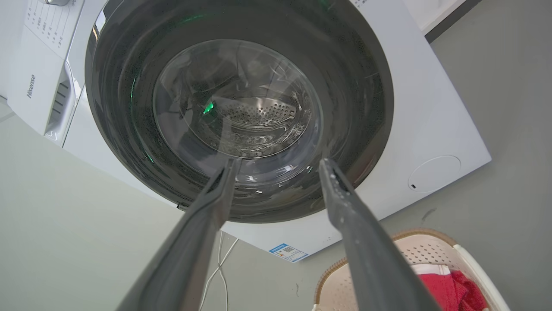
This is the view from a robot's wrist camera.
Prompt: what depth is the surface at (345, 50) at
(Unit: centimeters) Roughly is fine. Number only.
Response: 27

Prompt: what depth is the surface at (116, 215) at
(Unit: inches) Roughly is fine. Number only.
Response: 43

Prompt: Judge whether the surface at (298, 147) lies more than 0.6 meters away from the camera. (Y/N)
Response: N

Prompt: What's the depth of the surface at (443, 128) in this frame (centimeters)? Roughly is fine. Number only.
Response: 39

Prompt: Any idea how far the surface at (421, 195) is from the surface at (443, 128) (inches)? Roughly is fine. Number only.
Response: 8

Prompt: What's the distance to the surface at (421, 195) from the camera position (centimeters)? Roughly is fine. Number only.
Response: 52

